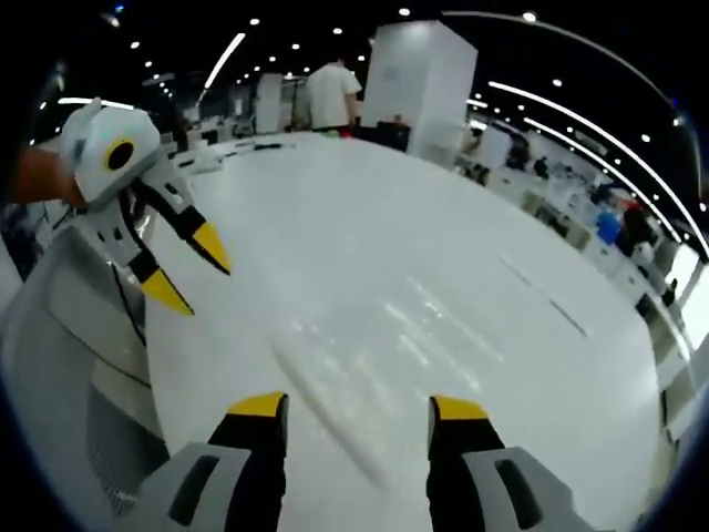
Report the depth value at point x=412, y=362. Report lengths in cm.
22.6cm
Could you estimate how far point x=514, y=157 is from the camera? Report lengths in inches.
81.6in
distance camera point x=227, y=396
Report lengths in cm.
17.1cm
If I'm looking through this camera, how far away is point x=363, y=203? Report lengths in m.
0.507m
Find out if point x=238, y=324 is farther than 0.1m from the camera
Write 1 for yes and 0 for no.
1
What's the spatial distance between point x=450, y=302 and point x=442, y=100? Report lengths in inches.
98.4in
